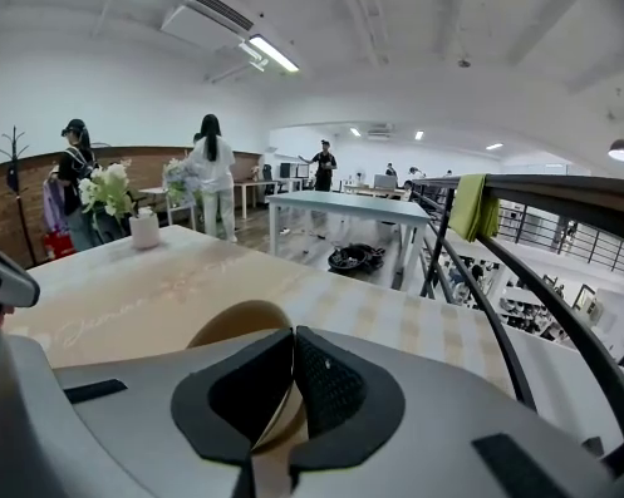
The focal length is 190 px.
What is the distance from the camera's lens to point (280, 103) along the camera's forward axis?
11.846 ft

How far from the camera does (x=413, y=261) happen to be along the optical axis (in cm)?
118.0

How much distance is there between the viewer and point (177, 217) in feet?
7.557

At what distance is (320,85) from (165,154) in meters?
3.299

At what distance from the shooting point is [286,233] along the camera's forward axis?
2.897 metres

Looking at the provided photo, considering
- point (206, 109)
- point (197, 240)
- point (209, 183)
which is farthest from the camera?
point (206, 109)

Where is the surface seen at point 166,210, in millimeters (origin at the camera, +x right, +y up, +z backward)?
(-1774, 464, -1901)

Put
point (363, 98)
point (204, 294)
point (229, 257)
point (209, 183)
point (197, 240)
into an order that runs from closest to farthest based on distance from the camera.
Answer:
point (204, 294) < point (229, 257) < point (197, 240) < point (209, 183) < point (363, 98)

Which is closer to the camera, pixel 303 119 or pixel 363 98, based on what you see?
pixel 363 98

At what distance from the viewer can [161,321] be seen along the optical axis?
8.71 inches

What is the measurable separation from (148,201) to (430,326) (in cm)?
280.8

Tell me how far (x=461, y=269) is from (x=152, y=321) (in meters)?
1.023

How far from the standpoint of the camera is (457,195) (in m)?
0.799

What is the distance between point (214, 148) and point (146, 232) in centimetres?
167.8

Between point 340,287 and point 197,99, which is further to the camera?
point 197,99

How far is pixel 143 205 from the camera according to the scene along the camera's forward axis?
70.91 inches

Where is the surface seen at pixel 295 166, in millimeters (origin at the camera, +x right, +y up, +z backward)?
(-441, 2374, -5111)

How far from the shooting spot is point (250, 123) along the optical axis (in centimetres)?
354.6

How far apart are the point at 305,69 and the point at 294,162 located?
2455 millimetres

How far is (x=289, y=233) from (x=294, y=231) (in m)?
0.153

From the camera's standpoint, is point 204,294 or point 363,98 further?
point 363,98

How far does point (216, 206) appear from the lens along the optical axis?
1985 millimetres

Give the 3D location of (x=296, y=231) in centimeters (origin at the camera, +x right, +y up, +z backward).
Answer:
(-24.1, 28.4, -304.6)
